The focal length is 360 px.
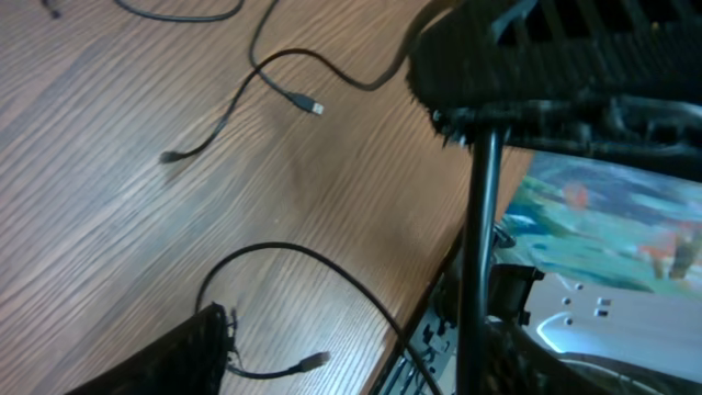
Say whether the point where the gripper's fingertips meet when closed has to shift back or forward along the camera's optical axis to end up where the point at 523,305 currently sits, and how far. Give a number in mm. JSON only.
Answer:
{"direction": "forward", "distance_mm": 241}

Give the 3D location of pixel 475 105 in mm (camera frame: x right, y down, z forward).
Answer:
(22, -17, 64)

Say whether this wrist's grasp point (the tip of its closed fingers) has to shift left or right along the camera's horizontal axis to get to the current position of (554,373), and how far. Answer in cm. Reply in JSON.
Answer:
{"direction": "right", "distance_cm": 3.6}

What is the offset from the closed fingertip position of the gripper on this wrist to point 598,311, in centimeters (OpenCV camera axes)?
(20.2, 5.9, 19.3)

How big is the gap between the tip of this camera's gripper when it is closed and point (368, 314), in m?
0.38

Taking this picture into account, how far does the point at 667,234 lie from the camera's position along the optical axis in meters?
0.92

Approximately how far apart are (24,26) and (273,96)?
240mm

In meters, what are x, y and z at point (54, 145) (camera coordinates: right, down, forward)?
(-0.282, -0.050, 0.334)

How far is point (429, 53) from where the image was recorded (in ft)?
0.23

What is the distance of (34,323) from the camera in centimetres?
31.1

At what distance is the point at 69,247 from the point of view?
0.33 m

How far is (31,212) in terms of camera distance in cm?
32.0

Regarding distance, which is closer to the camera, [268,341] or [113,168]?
[113,168]

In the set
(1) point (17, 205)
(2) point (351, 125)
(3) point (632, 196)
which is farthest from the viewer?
(3) point (632, 196)

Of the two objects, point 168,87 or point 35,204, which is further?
point 168,87

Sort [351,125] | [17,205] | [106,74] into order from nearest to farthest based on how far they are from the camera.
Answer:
[17,205] < [106,74] < [351,125]

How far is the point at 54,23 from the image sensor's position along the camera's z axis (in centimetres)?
34.6

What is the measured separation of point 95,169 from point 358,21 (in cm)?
38.2

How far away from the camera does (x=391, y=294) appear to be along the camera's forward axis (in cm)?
47.8

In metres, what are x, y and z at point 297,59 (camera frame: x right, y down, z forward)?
(-0.070, -0.179, 0.460)

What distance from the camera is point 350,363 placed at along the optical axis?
439mm

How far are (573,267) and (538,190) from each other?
370 mm

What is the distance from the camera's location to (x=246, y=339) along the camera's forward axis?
0.39 metres

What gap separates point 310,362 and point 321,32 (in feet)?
1.39

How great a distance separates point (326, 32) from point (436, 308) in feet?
1.31

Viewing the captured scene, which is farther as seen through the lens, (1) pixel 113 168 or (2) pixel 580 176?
(2) pixel 580 176

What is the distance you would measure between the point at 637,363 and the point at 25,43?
0.58 m
